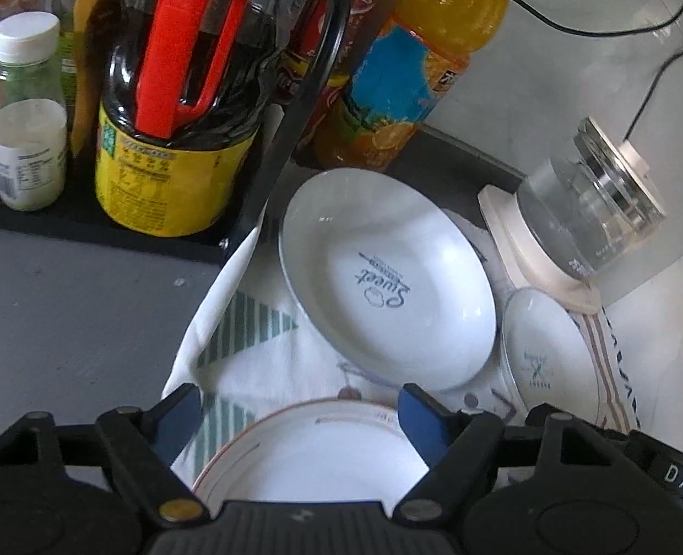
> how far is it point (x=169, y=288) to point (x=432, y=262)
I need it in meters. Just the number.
0.241
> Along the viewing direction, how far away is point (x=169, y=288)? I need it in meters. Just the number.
0.265
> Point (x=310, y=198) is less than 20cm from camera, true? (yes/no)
no
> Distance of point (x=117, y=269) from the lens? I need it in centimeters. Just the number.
25.3
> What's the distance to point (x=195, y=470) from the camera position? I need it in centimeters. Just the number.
20.4
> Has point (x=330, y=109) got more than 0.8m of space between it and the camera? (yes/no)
no
